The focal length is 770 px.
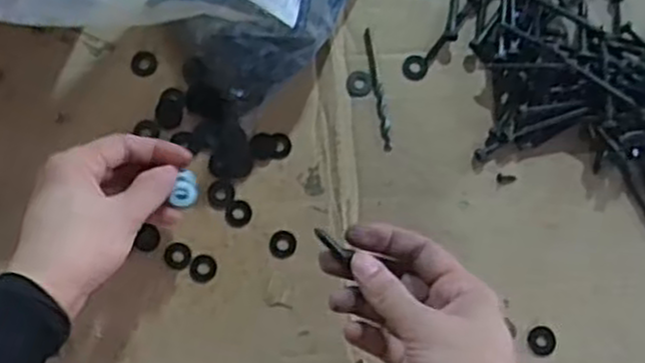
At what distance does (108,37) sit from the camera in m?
0.573

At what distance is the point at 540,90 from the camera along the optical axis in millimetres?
561

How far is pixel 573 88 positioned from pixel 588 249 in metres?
0.118

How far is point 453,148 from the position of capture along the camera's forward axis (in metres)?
0.567

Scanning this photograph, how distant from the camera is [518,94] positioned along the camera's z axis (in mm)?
566

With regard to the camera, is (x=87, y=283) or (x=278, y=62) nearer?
(x=87, y=283)

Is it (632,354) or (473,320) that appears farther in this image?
(632,354)

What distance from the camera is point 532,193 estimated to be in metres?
0.560

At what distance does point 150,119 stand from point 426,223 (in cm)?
21.2

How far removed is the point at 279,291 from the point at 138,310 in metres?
0.097

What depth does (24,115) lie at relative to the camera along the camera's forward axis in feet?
1.831

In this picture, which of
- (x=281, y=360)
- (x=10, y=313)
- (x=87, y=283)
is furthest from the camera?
(x=281, y=360)

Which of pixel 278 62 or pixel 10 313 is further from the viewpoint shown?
pixel 278 62

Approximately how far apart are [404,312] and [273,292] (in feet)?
0.499

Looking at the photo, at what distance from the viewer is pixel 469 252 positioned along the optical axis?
1.801 feet

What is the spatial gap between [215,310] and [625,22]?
37.3cm

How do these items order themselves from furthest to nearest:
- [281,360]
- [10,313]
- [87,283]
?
[281,360] > [87,283] > [10,313]

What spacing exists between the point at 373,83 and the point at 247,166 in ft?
0.364

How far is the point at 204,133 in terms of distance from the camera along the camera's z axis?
557 millimetres

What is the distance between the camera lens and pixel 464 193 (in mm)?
559

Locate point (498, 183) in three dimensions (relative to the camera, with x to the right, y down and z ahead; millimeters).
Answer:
(128, 1, 561)

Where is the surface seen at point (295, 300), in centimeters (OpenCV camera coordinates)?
(-1.8, 8.2, 53.2)

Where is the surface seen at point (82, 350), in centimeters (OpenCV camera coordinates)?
(-16.1, 11.4, 52.2)
